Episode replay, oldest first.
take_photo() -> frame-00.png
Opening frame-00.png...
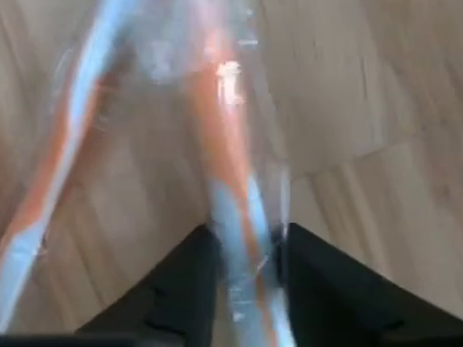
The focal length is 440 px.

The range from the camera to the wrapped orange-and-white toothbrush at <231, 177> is 3.8 inches.
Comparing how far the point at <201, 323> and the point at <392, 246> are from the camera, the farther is the point at <392, 246>.
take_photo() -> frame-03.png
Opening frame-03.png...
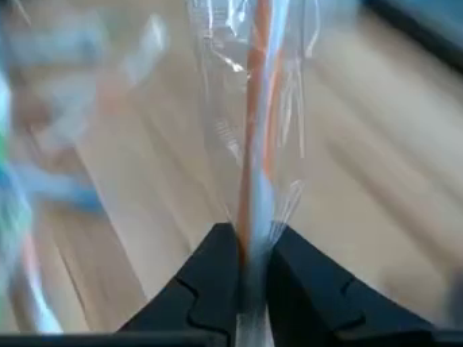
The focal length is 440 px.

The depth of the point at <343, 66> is 16.1 inches.
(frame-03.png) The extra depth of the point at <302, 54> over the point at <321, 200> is 3.5 inches.
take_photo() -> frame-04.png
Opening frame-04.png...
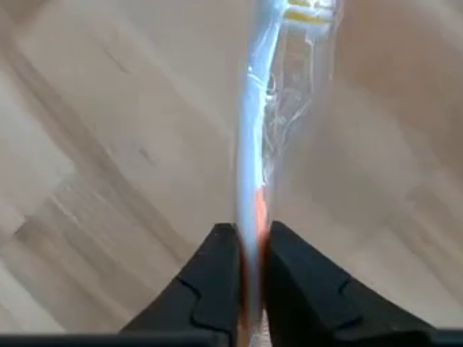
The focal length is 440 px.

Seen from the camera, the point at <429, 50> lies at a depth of 5.9 inches.
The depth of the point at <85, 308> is 6.0 inches.
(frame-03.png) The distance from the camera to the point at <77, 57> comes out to 17.7 inches.
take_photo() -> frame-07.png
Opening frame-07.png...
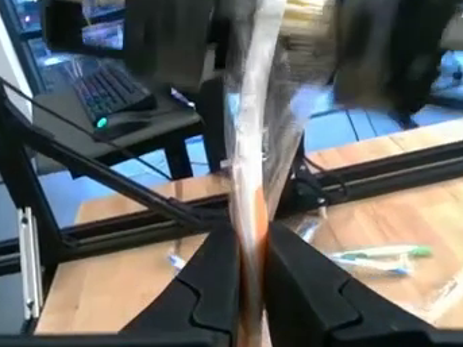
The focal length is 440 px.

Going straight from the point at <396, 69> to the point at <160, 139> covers 31.9 inches.
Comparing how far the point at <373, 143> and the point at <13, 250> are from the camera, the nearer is the point at <13, 250>.
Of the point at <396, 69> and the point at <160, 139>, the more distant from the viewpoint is the point at <160, 139>.
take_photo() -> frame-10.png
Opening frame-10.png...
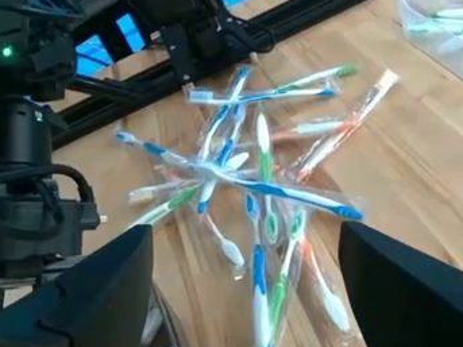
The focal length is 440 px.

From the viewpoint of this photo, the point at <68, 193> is 23.4 inches away.
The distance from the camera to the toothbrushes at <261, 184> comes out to 18.1 inches.
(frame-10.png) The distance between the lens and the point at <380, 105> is 20.4 inches.
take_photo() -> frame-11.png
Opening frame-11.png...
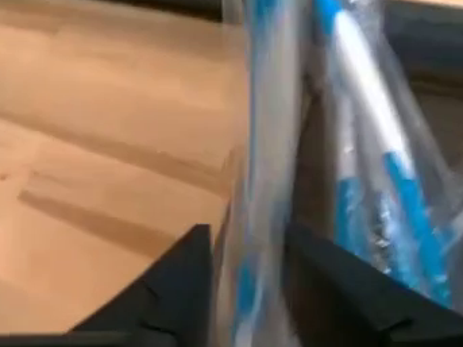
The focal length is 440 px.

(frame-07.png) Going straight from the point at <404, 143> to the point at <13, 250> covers 27.7 inches.
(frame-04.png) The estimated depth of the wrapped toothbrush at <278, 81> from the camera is 5.9 inches.
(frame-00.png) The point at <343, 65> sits 4.0 inches from the camera.
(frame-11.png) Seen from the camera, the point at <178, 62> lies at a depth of 10.0 inches.
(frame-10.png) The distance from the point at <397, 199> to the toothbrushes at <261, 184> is 5.3 inches.
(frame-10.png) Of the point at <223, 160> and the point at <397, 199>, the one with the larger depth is the point at <223, 160>.
